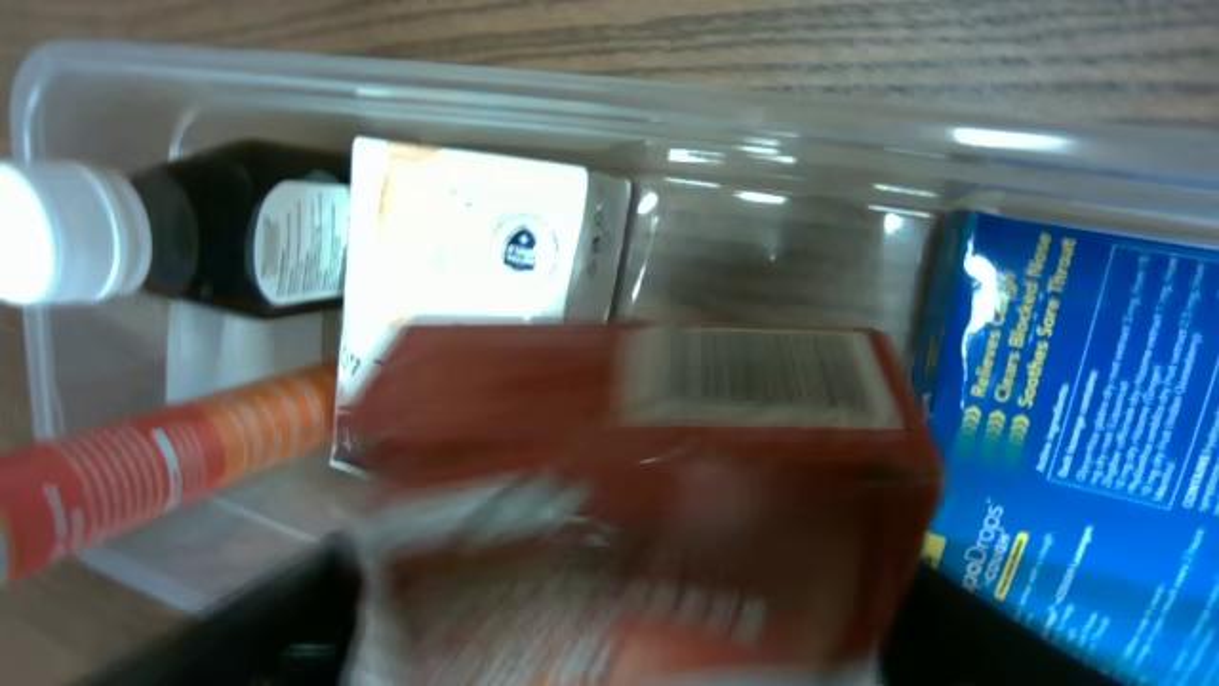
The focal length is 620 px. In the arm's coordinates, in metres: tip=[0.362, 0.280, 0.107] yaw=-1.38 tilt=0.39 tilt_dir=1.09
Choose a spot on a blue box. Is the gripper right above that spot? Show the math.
Blue box: pixel (1069, 363)
Going straight down, the gripper lands at: (602, 567)
Offset right in the picture ≈ 0.083 m
Offset up in the picture ≈ 0.023 m
Picture right, in the arm's axes = (cos(yaw), sin(yaw)) = (cos(-1.38), sin(-1.38)) = (0.190, -0.982)
Picture up, in the arm's axes = (-sin(yaw), cos(yaw)) = (0.982, 0.190)
Move = offset right * picture right + offset up * picture up = 0.083 * (0.190, -0.982) + 0.023 * (0.982, 0.190) = (0.038, -0.077) m
Target = tip + move = (0.362, 0.280) + (0.038, -0.077) = (0.400, 0.203) m
Distance to move = sqrt(0.038^2 + (-0.077)^2) = 0.086 m
Lined up (within 0.02 m)? 0.086 >= 0.02, so no
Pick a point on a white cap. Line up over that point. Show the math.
White cap: pixel (73, 218)
Going straight down, the gripper lands at: (602, 567)
Offset right in the picture ≈ -0.118 m
Offset up in the picture ≈ 0.052 m
Picture right, in the arm's axes = (cos(yaw), sin(yaw)) = (cos(-1.38), sin(-1.38)) = (0.190, -0.982)
Picture up, in the arm's axes = (-sin(yaw), cos(yaw)) = (0.982, 0.190)
Move = offset right * picture right + offset up * picture up = -0.118 * (0.190, -0.982) + 0.052 * (0.982, 0.190) = (0.029, 0.126) m
Target = tip + move = (0.362, 0.280) + (0.029, 0.126) = (0.391, 0.406) m
Distance to move = sqrt(0.029^2 + 0.126^2) = 0.129 m
Lined up before the move (within 0.02 m)? 0.129 >= 0.02, so no
